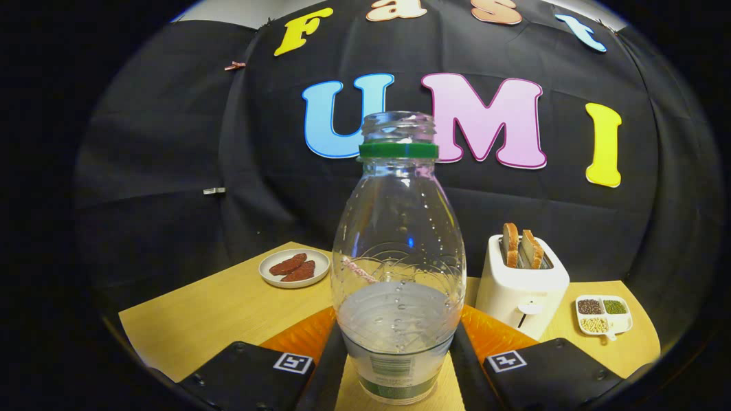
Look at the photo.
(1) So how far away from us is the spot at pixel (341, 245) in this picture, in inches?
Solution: Maybe 3.6 inches.
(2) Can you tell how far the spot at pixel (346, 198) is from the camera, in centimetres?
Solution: 69.9 centimetres or so.
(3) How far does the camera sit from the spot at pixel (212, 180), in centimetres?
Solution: It's about 84.9 centimetres away.
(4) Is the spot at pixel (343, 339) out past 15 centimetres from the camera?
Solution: no
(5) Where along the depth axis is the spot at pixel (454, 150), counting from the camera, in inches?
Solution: Looks like 20.5 inches.
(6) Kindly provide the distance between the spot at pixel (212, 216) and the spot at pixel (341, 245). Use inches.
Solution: About 41.1 inches.
